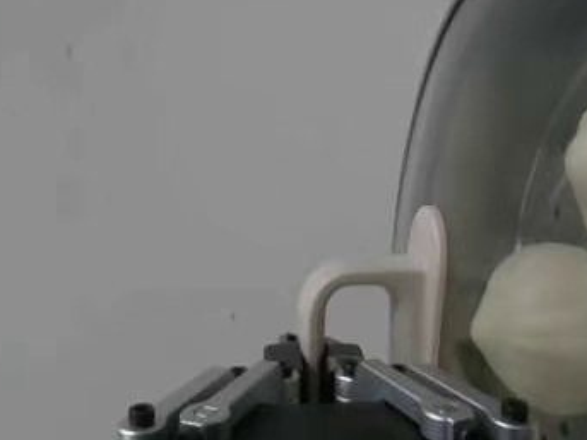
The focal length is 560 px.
In the actual world, pixel (132, 158) is how far from the buns at (551, 326)?
35.4 cm
depth from camera for pixel (161, 187)
48.0 cm
Checking: how far is the buns at (551, 326) from my camera right now?
24.4 cm
How far into the scene is pixel (254, 267), counting from the camera?
49.3 cm
